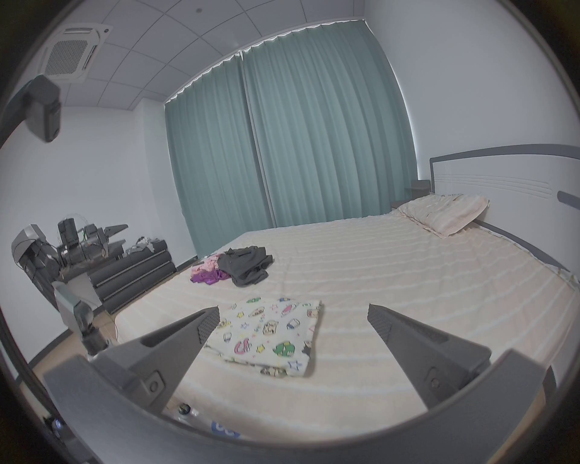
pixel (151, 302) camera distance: 0.59m
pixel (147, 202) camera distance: 1.78m
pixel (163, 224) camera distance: 1.94m
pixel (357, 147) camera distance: 1.43m
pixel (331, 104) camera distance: 1.34m
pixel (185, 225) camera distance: 2.29m
